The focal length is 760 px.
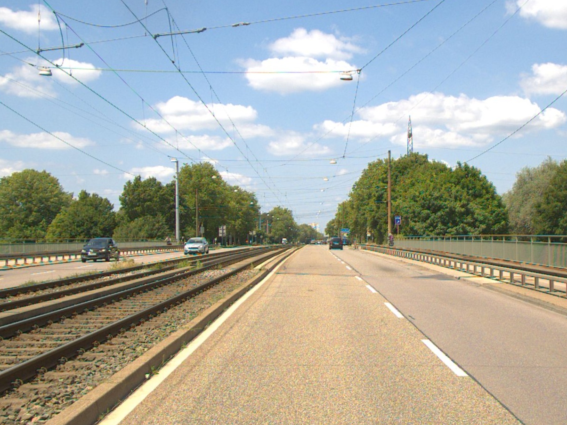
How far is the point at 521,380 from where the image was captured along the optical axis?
812 cm

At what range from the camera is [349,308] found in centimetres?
1597

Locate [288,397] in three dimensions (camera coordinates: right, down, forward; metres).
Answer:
(0.05, 1.69, 7.24)

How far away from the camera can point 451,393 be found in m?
7.36

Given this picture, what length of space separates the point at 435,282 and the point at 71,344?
16.0m

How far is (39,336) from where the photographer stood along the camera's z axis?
1159 cm

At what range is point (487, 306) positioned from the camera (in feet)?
55.3

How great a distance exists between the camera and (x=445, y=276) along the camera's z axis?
93.6 feet

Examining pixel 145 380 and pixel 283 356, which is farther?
pixel 283 356

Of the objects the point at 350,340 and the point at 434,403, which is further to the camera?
the point at 350,340

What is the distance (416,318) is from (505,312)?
105 inches

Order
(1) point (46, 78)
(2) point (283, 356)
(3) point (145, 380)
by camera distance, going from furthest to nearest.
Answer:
(1) point (46, 78) > (2) point (283, 356) > (3) point (145, 380)

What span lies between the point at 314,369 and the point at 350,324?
4.47 metres

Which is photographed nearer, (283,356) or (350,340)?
(283,356)

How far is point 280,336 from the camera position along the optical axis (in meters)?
11.7

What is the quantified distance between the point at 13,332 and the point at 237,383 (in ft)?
15.8

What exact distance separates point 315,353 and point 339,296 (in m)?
8.95

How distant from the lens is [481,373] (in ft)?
27.5

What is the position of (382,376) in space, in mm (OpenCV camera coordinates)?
(1104, 1739, 8374)

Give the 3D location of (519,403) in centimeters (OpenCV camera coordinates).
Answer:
(220, 170, 692)

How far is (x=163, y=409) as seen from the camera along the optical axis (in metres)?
6.82

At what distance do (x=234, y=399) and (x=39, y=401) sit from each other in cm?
174

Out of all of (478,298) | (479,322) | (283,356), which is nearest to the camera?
(283,356)
